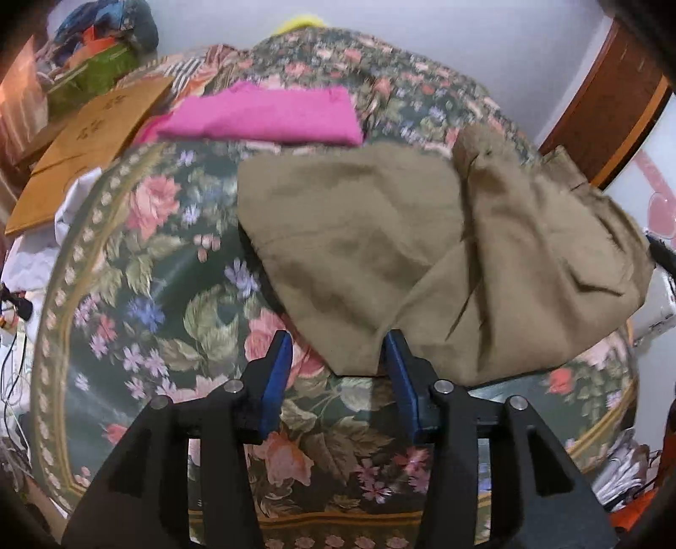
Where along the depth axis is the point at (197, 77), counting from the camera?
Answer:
The point at (197, 77) sits 22.1 inches from the camera.
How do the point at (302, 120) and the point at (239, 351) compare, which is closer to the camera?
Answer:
Of the point at (302, 120) and the point at (239, 351), the camera is closer to the point at (239, 351).
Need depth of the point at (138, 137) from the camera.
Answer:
The range from the camera to the point at (138, 137) is 14.1 inches.
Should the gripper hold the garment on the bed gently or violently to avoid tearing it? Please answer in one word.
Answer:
Gently
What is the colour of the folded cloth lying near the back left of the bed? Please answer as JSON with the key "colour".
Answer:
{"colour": "pink"}
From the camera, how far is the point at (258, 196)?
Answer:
From where the picture was taken, the point at (258, 196) is about 5.9 inches away.
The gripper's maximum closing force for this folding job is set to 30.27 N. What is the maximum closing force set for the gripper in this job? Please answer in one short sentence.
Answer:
The maximum closing force is set to 30.27 N.
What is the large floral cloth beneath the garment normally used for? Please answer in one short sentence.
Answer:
It is normally used to cover a bed.
